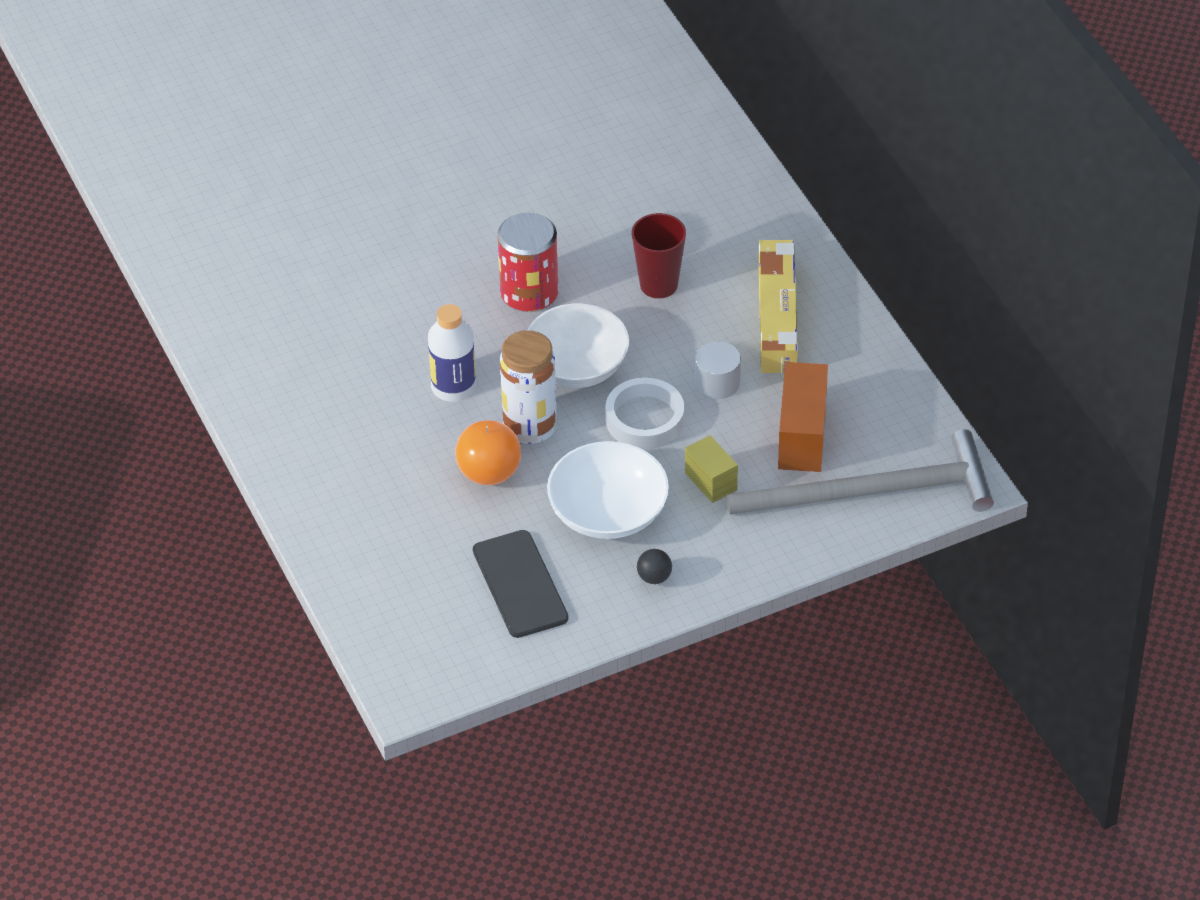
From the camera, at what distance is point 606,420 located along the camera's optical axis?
178.18 inches

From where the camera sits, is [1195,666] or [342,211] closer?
[342,211]

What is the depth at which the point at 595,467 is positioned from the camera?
4.468 metres

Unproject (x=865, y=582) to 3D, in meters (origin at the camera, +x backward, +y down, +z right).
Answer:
(-5.358, 0.192, 0.384)

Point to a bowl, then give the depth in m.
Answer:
(607,489), 4.460 m

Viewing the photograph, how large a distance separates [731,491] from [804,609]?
89.9 centimetres

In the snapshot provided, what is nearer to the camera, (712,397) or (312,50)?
(712,397)

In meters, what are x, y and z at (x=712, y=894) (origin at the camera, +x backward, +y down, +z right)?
(-5.002, 0.601, 0.152)

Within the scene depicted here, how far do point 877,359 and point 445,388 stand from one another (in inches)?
21.20

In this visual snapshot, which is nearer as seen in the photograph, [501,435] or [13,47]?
[501,435]

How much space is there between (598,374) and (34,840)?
1.138m

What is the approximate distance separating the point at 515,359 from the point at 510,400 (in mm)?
67

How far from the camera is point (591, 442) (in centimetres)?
451.6

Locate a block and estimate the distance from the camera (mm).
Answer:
[802,417], 4446 mm

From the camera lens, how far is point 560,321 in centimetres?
461.1

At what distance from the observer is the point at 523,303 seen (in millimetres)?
4646

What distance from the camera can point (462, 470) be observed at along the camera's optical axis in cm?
444.6

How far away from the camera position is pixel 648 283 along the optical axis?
4655mm

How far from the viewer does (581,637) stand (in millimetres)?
4316
